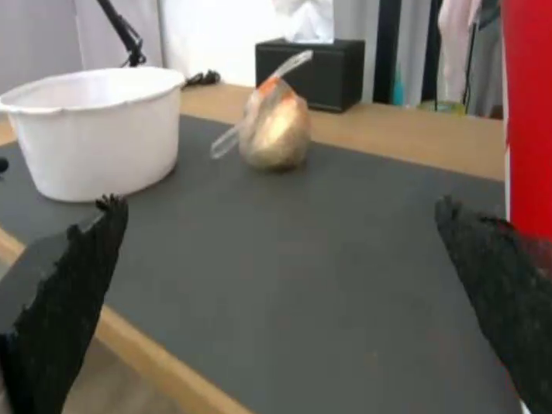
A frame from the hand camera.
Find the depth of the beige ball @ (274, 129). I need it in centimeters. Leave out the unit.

50.6

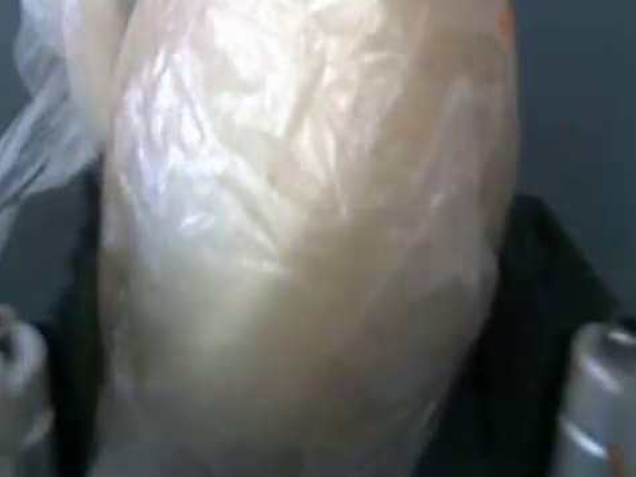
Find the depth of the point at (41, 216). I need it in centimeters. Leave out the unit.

9.8

